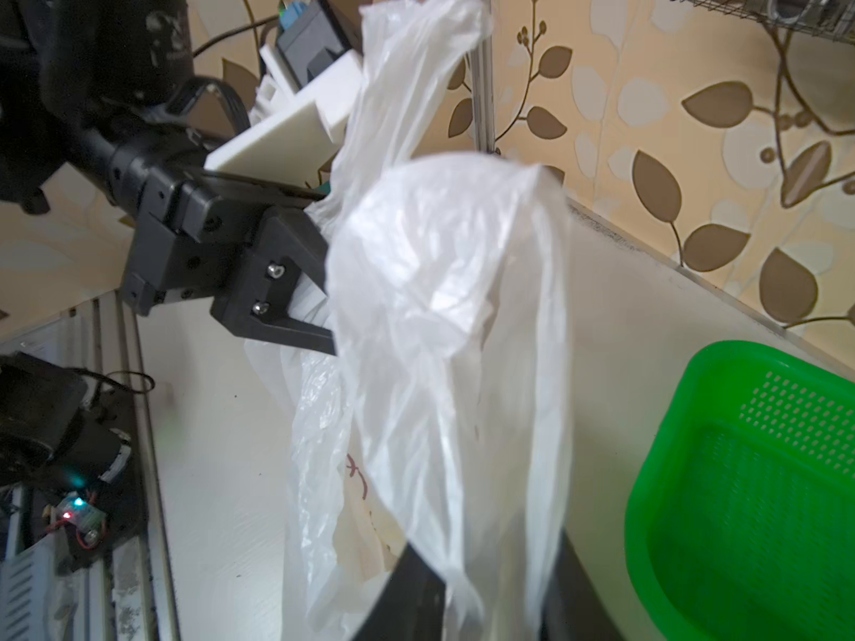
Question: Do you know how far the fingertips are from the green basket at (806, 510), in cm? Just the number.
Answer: 42.5

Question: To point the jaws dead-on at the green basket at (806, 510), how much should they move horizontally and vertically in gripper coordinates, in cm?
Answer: right by 31.4, down by 22.8

